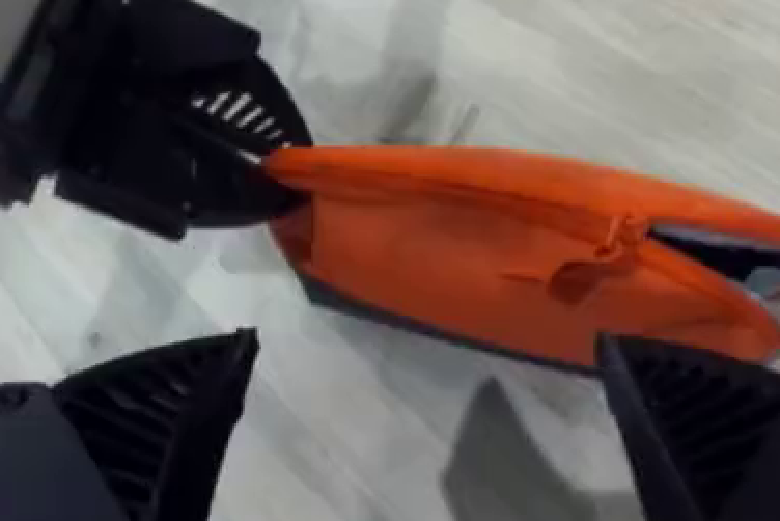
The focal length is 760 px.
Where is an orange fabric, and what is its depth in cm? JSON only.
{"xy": [486, 241], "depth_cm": 28.4}
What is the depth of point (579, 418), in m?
0.34
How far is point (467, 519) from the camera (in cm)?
35.3
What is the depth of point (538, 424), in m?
0.35
